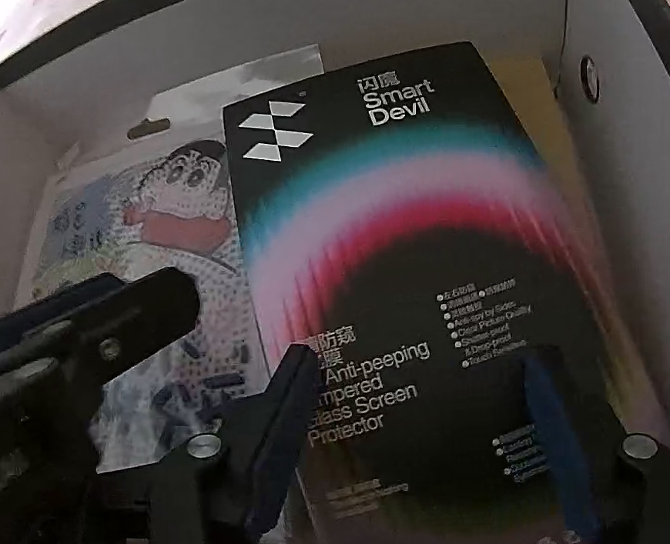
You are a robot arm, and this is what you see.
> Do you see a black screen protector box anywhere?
Yes
